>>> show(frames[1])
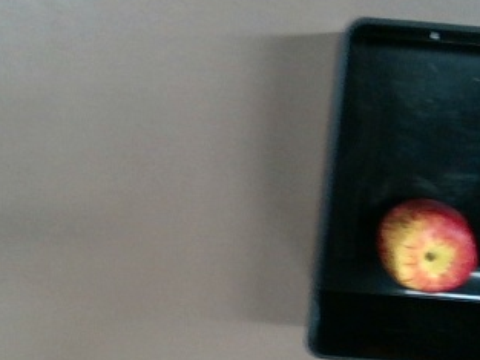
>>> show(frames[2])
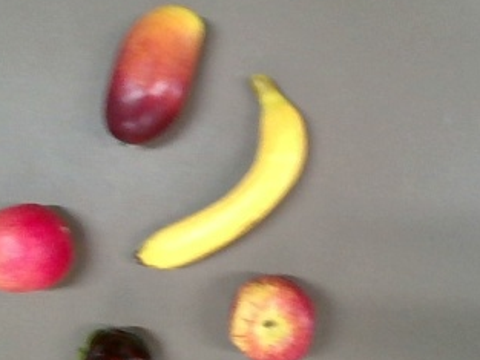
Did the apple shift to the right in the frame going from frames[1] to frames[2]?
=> No.
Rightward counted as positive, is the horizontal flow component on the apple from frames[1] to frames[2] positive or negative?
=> Negative.
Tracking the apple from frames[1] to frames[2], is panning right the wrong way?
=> Yes.
